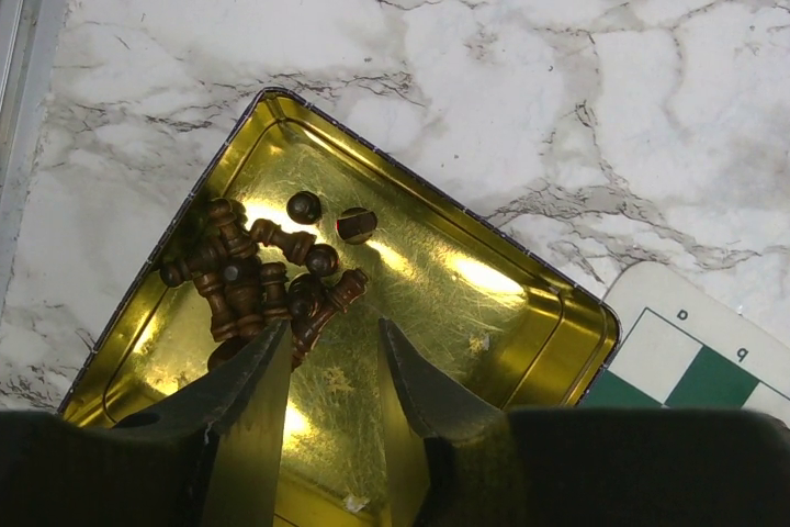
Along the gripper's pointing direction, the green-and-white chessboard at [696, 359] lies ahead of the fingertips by 37 mm.
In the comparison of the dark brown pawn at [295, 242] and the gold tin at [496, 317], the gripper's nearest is the dark brown pawn.
